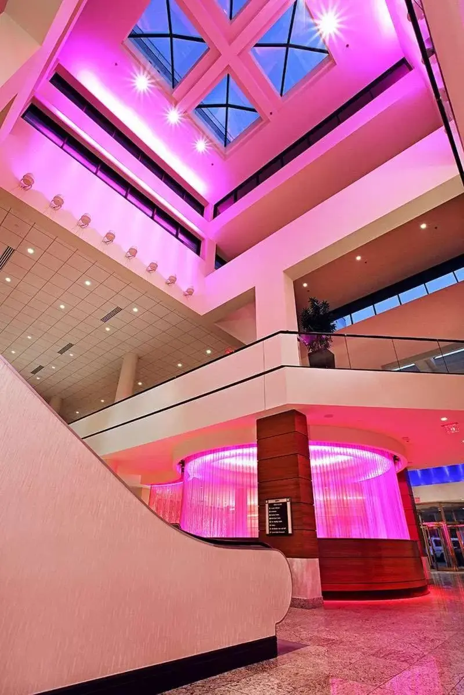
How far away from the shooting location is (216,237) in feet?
41.6

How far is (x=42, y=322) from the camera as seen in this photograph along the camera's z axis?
36.4 feet

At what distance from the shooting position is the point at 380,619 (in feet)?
14.5

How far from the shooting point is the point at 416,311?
10.9 meters

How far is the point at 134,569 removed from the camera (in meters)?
1.91

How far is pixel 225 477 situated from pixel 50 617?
7.03 metres

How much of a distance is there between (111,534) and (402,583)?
22.4 ft

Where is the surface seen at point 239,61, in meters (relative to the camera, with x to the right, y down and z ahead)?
(0.21, -8.13, 10.20)

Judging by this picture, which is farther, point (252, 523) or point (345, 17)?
point (345, 17)

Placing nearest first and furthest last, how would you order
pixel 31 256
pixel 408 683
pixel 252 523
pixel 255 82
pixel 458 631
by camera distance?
pixel 408 683
pixel 458 631
pixel 252 523
pixel 31 256
pixel 255 82

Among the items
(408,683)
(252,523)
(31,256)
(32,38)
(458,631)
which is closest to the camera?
(408,683)

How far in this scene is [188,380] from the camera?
8.54m

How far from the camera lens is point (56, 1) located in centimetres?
471

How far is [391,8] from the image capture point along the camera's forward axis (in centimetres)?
874

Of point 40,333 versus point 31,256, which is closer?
point 31,256

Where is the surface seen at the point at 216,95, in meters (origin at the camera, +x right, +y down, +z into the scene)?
(-0.49, -8.05, 11.45)

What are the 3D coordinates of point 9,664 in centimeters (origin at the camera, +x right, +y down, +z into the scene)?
(-87, 124, 141)

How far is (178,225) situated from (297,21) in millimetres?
6451

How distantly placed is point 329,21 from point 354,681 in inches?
521

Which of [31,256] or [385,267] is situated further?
[385,267]

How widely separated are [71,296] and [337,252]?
714 centimetres

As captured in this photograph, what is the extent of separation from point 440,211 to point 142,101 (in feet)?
30.2

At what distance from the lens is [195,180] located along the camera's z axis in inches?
511
